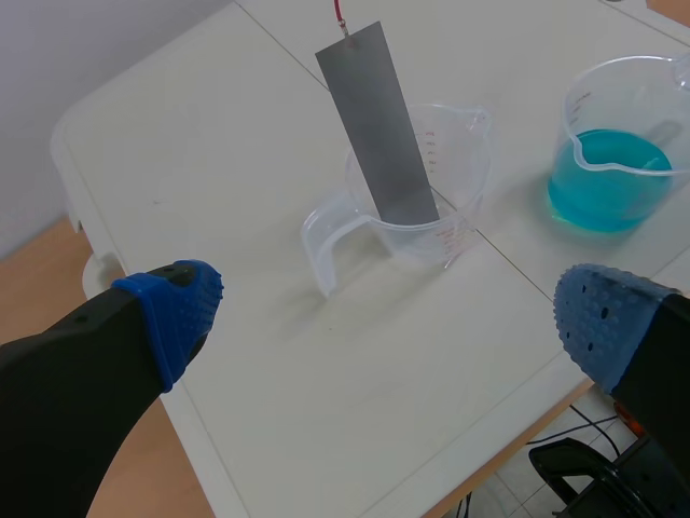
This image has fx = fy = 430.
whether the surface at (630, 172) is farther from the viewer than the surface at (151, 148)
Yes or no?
No.
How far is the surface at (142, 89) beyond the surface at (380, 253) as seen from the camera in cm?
13.9 cm.
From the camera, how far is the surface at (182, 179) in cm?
40.5 cm.
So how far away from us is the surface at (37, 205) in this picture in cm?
67.4 cm.
